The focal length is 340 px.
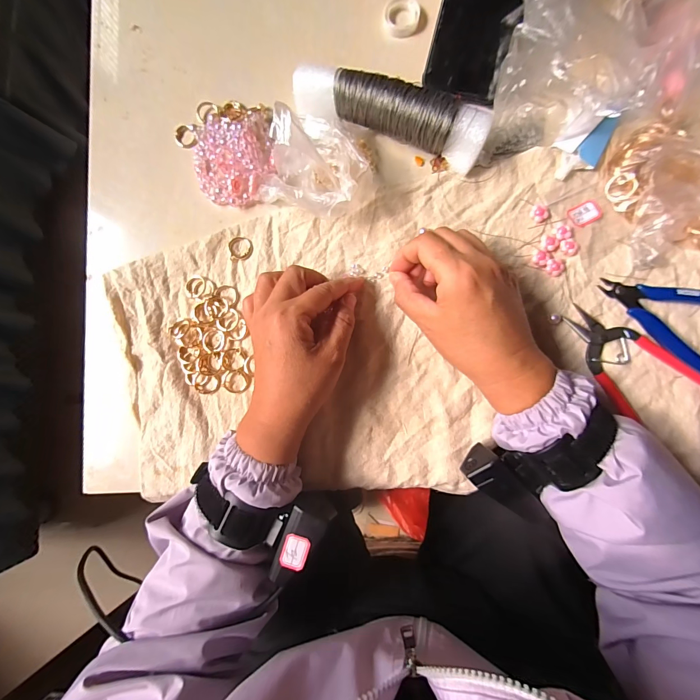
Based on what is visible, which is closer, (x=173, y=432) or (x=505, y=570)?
(x=173, y=432)

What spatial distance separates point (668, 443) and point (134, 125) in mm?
589

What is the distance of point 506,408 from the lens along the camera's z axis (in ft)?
0.829

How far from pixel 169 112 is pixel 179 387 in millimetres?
286

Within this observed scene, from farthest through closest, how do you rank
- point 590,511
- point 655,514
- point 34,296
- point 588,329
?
point 34,296 > point 588,329 > point 590,511 > point 655,514

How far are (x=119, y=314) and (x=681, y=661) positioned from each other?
492mm

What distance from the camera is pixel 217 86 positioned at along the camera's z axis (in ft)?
1.139

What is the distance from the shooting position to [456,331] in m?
0.248

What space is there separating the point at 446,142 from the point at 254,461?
0.312 metres

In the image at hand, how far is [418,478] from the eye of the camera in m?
0.302

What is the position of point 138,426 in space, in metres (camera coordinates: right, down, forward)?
(-0.200, 0.072, 0.319)

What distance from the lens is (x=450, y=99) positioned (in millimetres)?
281

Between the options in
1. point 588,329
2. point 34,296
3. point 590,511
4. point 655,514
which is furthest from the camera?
point 34,296

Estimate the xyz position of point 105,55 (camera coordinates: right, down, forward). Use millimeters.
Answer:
(-258, -311, 356)

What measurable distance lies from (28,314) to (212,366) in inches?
28.87

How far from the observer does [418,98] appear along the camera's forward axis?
0.933ft

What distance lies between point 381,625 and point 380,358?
8.19 inches

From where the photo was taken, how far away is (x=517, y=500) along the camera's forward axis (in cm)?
26.7

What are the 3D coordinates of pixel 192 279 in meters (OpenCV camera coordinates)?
(-0.153, -0.069, 0.327)

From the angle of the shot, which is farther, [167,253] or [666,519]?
[167,253]

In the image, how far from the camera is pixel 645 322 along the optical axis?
0.288 m

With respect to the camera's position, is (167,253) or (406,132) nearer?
(406,132)

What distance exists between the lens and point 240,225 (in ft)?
1.079
